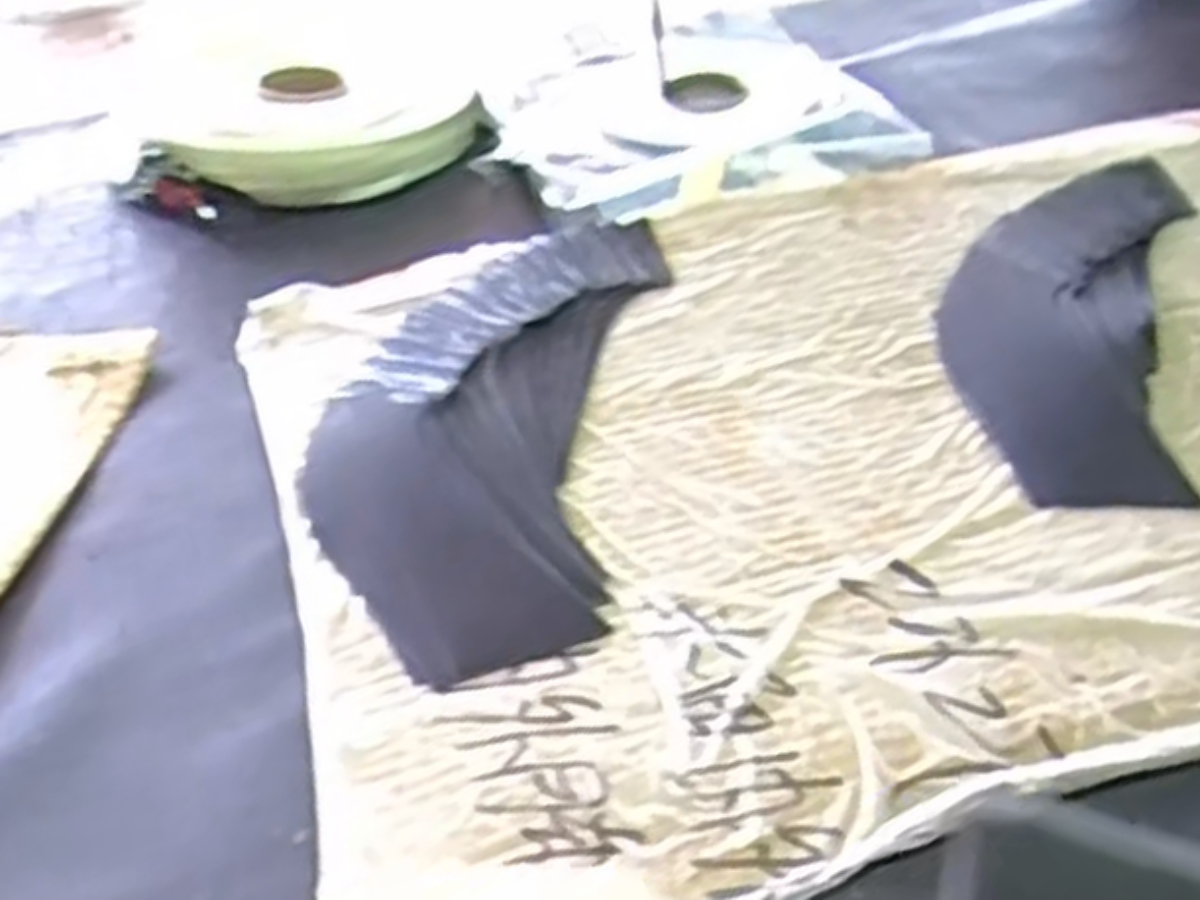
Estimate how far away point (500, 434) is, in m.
0.531
